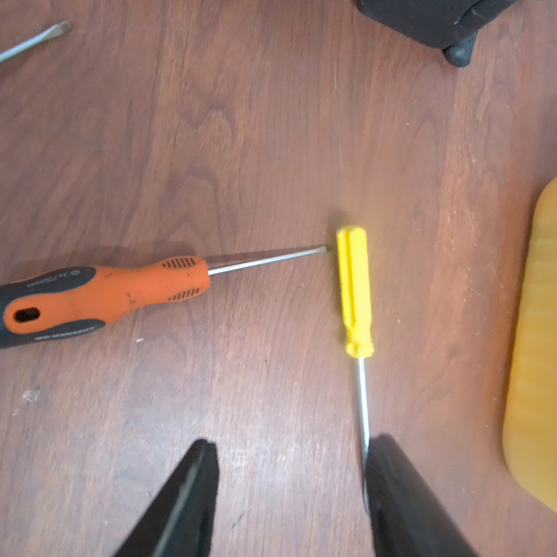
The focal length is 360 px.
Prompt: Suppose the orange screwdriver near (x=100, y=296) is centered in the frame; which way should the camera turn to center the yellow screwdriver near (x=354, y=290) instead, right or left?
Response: right

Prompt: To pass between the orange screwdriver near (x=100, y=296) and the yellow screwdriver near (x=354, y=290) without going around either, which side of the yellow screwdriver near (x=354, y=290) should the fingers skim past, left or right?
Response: left

